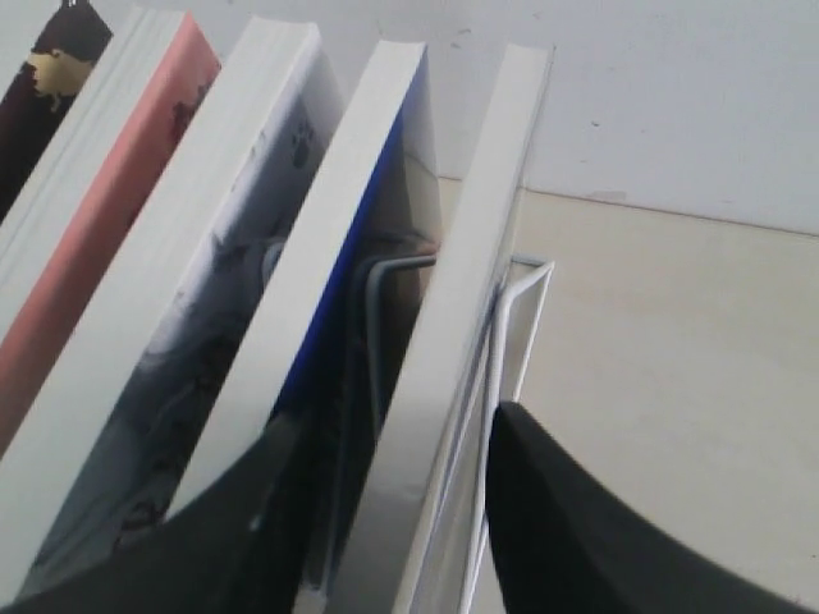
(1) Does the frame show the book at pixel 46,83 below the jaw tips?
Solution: No.
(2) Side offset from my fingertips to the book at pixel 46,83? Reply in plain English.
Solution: My estimate is 11 cm to the left.
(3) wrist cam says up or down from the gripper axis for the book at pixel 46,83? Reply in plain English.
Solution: Go up.
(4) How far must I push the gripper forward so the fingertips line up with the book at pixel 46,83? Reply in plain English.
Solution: About 10 cm.
